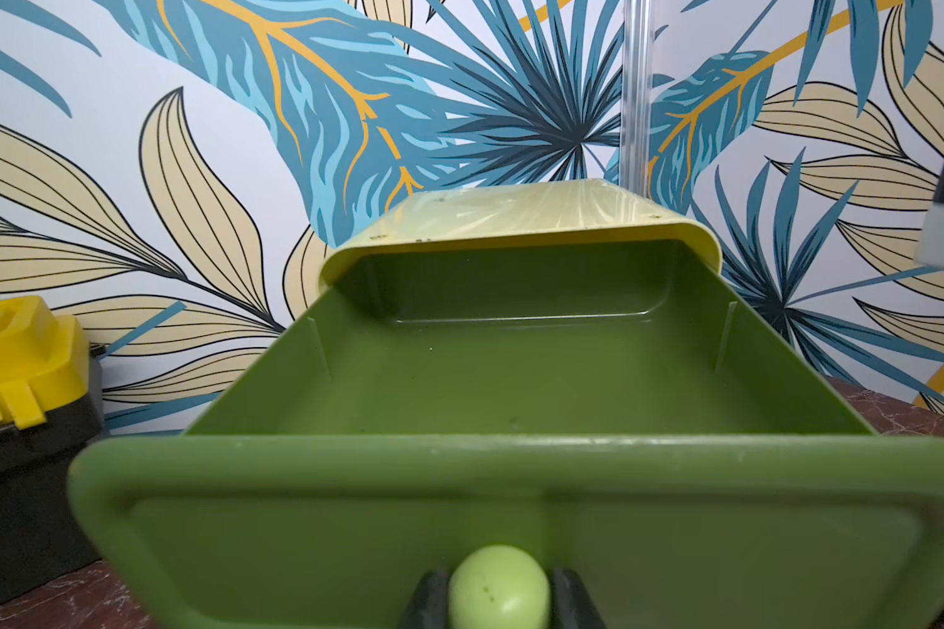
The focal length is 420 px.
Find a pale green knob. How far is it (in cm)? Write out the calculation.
Position in the image: (500, 581)
Opposite edges: (449, 614), (550, 614)
Span in the image = 550 - 449 = 101 px
Actual span ~ 2.0 cm
Depth = focal length * actual span / span in the image = 420 * 2.0 / 101 = 8.3 cm
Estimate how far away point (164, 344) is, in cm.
46.7
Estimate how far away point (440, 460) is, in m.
0.084
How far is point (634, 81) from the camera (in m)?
0.688
